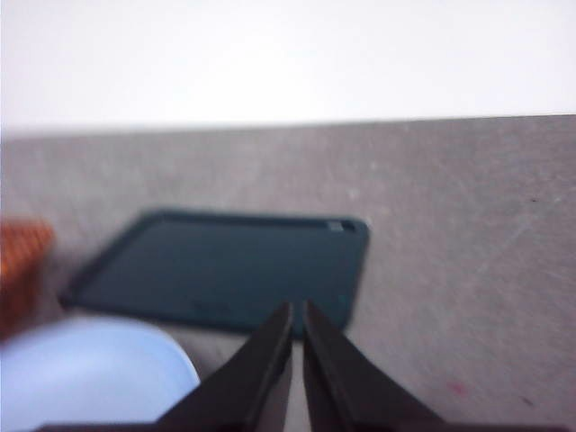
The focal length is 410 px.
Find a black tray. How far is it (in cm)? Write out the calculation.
Location: (225, 270)
Endpoints: (81, 267), (359, 279)
Span in pixels = √((359 − 81)² + (279 − 267)²) = 278 px
Actual span ≈ 26.5 cm
Depth = focal length × actual span ÷ span in pixels = 410 × 26.5 ÷ 278 = 39.1 cm
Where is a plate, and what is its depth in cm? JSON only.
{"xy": [90, 377], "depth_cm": 28.9}
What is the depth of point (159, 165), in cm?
64.4
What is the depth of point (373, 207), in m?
0.452
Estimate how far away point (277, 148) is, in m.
0.654
